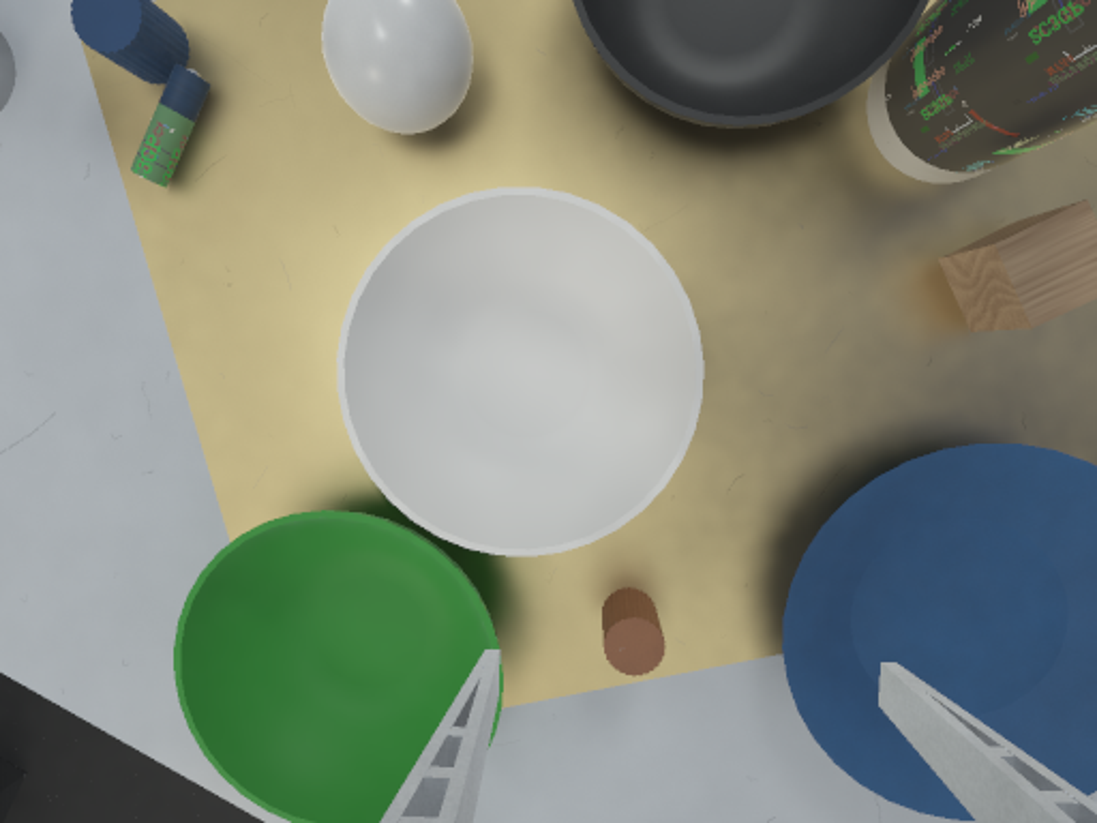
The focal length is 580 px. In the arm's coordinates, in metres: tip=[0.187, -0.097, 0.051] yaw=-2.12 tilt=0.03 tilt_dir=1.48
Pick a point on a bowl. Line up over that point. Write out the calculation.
Bowl: at (519, 371)
Where the gripper would land: (634, 505)
Error right in the image ≈ -0.053 m
Error up in the image ≈ 0.061 m
Image right, in the arm's axes = (cos(yaw), sin(yaw)) = (cos(-2.12), sin(-2.12)) = (-0.522, -0.853)
Image up, in the arm's axes = (-sin(yaw), cos(yaw)) = (0.853, -0.522)
Move = error right · image right + error up · image up = -0.053 · (-0.522, -0.853) + 0.061 · (0.853, -0.522) = (0.080, 0.013) m
Goal = tip + move = (0.187, -0.097) + (0.080, 0.013) = (0.267, -0.084) m
Distance to move = √(0.080² + 0.013²) = 0.081 m
Lined up before moving (within 0.02 m)? 0.081 ≥ 0.02, so no
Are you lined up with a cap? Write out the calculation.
Cap: at (633, 633)
Where the gripper would land: (634, 505)
Error right in the image ≈ -0.001 m
Error up in the image ≈ -0.045 m
Image right, in the arm's axes = (cos(yaw), sin(yaw)) = (cos(-2.12), sin(-2.12)) = (-0.522, -0.853)
Image up, in the arm's axes = (-sin(yaw), cos(yaw)) = (0.853, -0.522)
Move = error right · image right + error up · image up = -0.001 · (-0.522, -0.853) + (-0.045) · (0.853, -0.522) = (-0.038, 0.024) m
Goal = tip + move = (0.187, -0.097) + (-0.038, 0.024) = (0.149, -0.073) m
Distance to move = √((-0.038)² + 0.024²) = 0.045 m
Lined up (within 0.02 m)? 0.045 ≥ 0.02, so no
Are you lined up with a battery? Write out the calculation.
Battery: at (170, 125)
Where the gripper would land: (634, 505)
Error right in the image ≈ -0.205 m
Error up in the image ≈ 0.165 m
Image right, in the arm's axes = (cos(yaw), sin(yaw)) = (cos(-2.12), sin(-2.12)) = (-0.522, -0.853)
Image up, in the arm's axes = (-sin(yaw), cos(yaw)) = (0.853, -0.522)
Move = error right · image right + error up · image up = -0.205 · (-0.522, -0.853) + 0.165 · (0.853, -0.522) = (0.248, 0.089) m
Goal = tip + move = (0.187, -0.097) + (0.248, 0.089) = (0.435, -0.008) m
Distance to move = √(0.248² + 0.089²) = 0.263 m
Lined up (within 0.02 m)? 0.263 ≥ 0.02, so no
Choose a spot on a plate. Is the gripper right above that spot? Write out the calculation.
Plate: at (954, 611)
Where the gripper would land: (634, 505)
Error right in the image ≈ 0.142 m
Error up in the image ≈ -0.042 m
Image right, in the arm's axes = (cos(yaw), sin(yaw)) = (cos(-2.12), sin(-2.12)) = (-0.522, -0.853)
Image up, in the arm's axes = (-sin(yaw), cos(yaw)) = (0.853, -0.522)
Move = error right · image right + error up · image up = 0.142 · (-0.522, -0.853) + (-0.042) · (0.853, -0.522) = (-0.110, -0.099) m
Goal = tip + move = (0.187, -0.097) + (-0.110, -0.099) = (0.077, -0.196) m
Distance to move = √((-0.110)² + (-0.099)²) = 0.148 m
Lined up (within 0.02 m)? 0.148 ≥ 0.02, so no
